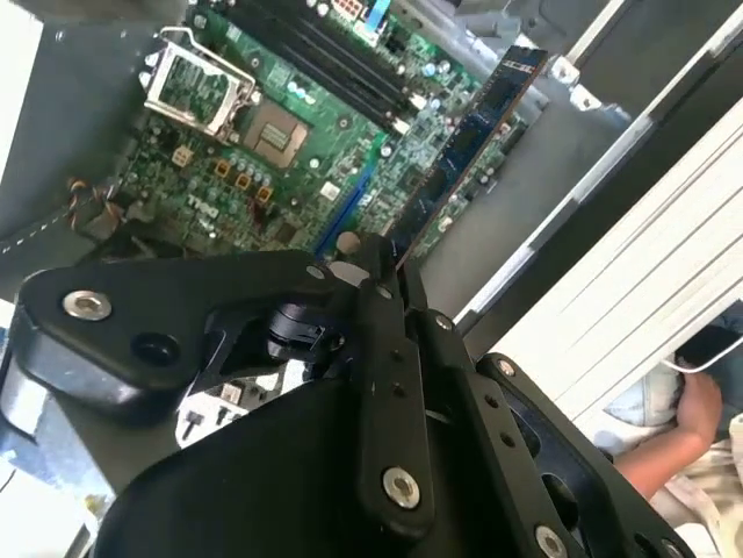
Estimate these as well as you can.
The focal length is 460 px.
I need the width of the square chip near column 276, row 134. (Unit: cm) Approx. 4.0 centimetres
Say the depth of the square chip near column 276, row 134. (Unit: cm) Approx. 35.1 centimetres
